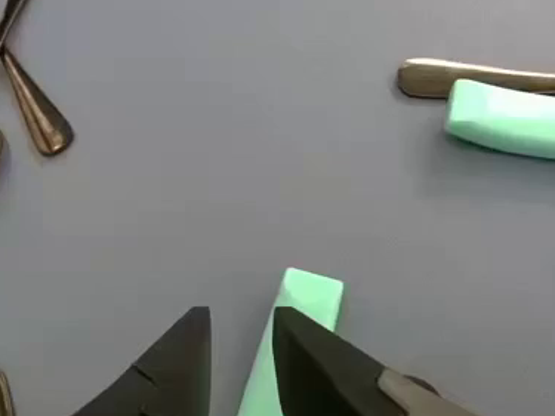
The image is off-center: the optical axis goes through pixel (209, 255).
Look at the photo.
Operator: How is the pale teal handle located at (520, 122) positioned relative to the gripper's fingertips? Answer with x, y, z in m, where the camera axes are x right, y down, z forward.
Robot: (0.090, -0.061, 0.045)
